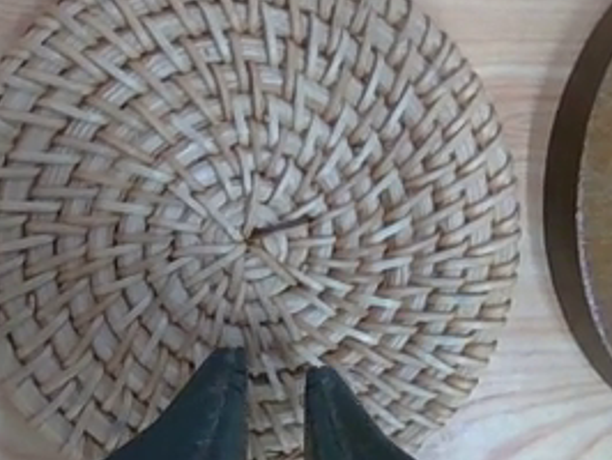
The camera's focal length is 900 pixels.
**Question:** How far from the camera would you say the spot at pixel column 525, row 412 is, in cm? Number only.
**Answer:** 17.7

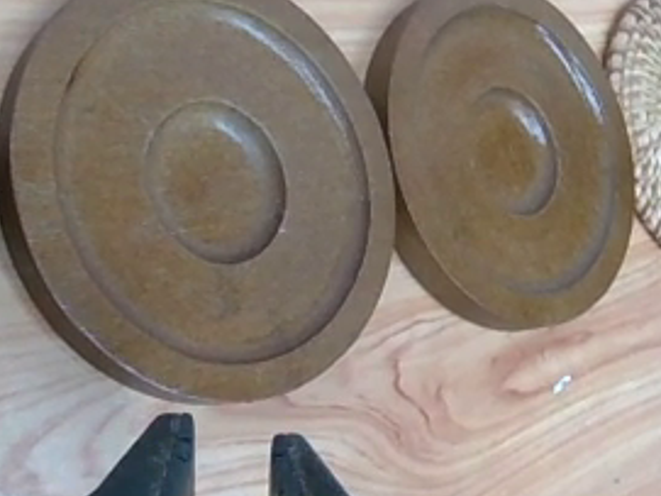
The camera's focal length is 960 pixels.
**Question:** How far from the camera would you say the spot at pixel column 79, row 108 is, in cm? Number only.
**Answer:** 21.5

